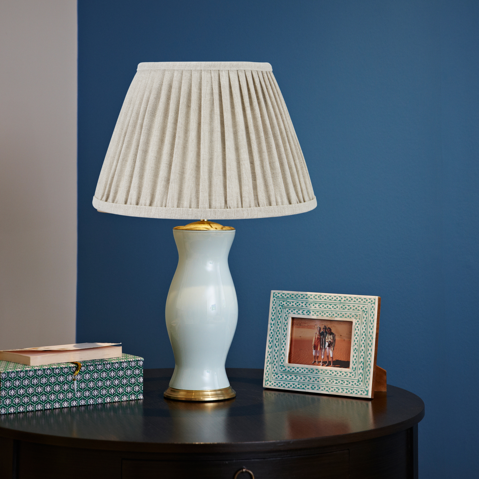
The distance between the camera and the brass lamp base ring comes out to 4 feet.
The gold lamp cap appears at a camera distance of 5 feet.
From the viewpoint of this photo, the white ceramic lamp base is 4 feet away.
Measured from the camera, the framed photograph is 5 feet away.
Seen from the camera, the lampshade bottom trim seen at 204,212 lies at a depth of 4 feet.
